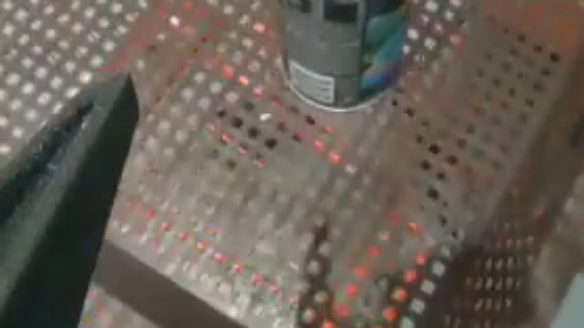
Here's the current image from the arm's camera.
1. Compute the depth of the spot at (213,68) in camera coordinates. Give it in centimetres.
42.1
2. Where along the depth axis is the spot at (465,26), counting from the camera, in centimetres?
42.1
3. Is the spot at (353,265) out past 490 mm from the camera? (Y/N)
N
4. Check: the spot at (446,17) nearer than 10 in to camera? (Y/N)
N
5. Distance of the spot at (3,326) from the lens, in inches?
3.3
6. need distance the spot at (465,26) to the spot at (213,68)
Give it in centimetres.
15.6
